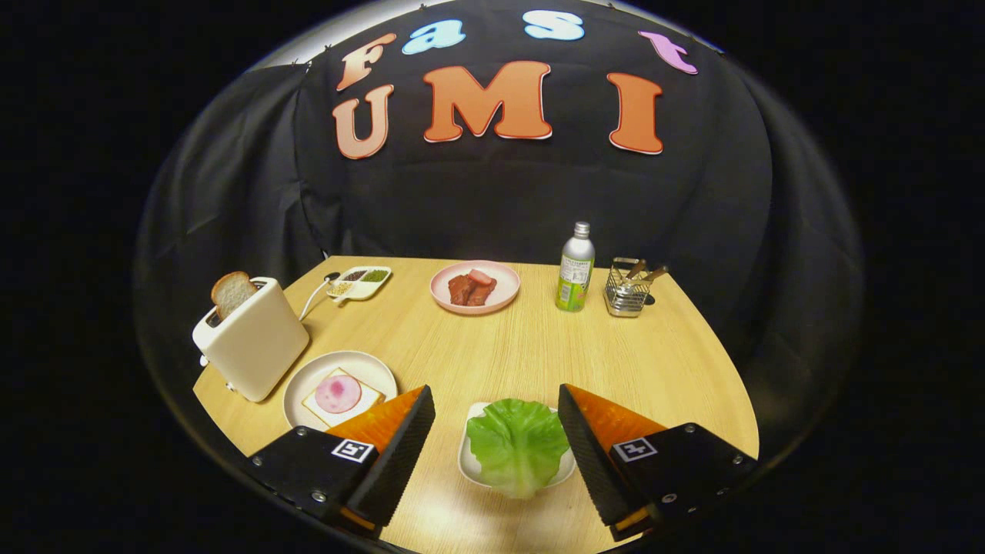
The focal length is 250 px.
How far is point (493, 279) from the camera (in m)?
0.597
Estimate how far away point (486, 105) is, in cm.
51.4
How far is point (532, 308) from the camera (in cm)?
51.4
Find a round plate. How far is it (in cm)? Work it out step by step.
Position in the image: (508, 279)
Edge pixels: (430, 287), (519, 287)
Apparent size = 519 - 430 = 89 px
True size: about 20.6 cm
Depth = focal length * true size / apparent size = 250 * 20.6 / 89 = 57.9 cm
